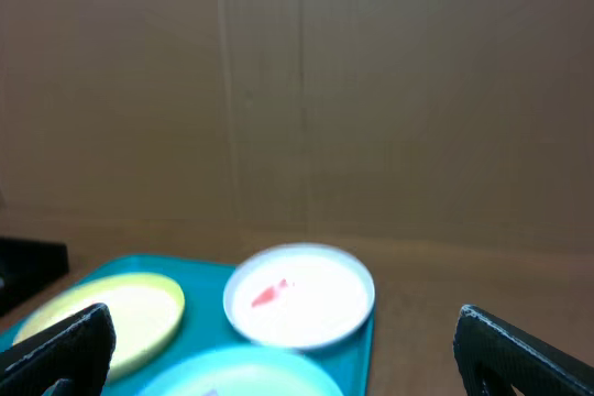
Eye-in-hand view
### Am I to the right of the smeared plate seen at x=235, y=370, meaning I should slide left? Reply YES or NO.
YES

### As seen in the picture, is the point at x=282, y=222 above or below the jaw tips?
above

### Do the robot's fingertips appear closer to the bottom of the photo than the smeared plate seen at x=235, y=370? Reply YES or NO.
NO

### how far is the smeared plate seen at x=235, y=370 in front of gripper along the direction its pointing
17.3 cm

